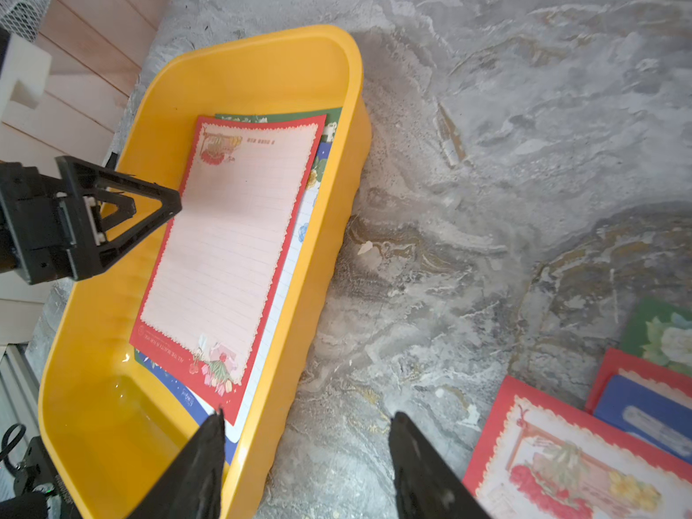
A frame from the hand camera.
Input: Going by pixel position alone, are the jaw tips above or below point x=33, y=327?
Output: Below.
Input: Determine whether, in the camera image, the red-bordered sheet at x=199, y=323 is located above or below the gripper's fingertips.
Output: Above.
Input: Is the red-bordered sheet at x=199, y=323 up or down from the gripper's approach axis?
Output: Down.
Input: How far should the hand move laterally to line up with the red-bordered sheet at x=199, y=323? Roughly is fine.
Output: Left: 106 mm.
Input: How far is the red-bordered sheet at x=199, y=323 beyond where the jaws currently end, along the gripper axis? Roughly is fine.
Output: 166 mm.
